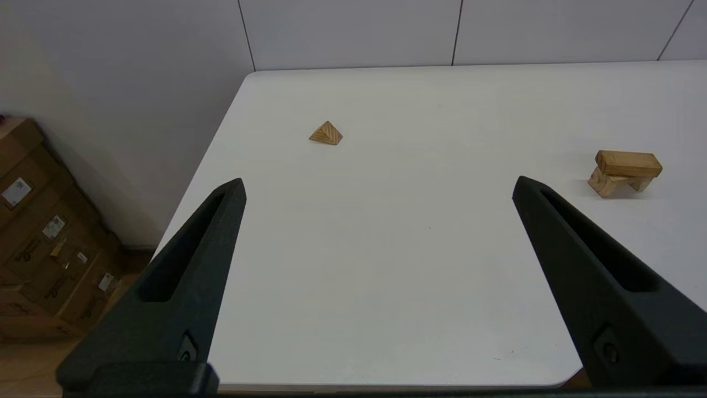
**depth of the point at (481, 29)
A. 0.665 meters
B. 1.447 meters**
A.

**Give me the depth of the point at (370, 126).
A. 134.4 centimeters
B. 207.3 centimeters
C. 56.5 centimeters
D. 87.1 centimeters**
C.

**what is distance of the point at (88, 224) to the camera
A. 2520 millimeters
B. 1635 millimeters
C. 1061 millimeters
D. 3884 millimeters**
C.

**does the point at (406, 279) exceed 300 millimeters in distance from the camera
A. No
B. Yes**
B.

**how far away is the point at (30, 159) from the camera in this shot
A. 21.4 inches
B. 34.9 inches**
B.

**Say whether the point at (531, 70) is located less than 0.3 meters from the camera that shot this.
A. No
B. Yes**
A.

